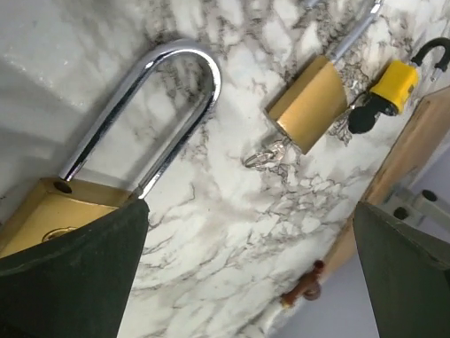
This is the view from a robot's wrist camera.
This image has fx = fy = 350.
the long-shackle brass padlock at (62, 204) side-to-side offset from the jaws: left: 75 mm
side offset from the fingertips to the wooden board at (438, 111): right: 252 mm
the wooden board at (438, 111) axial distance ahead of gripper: 292 mm
